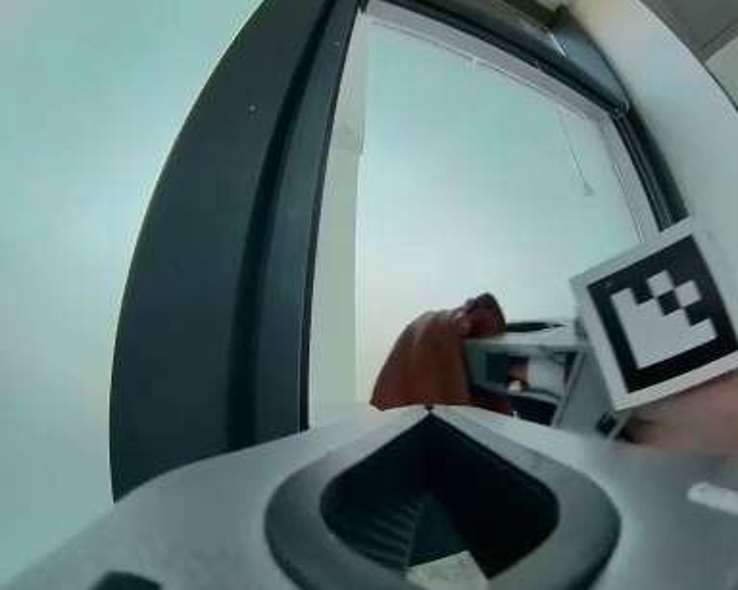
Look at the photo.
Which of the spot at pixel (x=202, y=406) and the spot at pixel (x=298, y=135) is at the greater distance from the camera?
spot at pixel (x=298, y=135)
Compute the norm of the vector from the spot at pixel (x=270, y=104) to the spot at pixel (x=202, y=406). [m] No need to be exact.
0.24
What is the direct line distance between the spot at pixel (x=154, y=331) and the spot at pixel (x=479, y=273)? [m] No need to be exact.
0.36
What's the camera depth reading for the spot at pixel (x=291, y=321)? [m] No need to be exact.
0.22
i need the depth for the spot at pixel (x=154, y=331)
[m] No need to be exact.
0.17
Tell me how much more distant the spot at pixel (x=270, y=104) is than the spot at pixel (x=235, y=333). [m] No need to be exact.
0.05
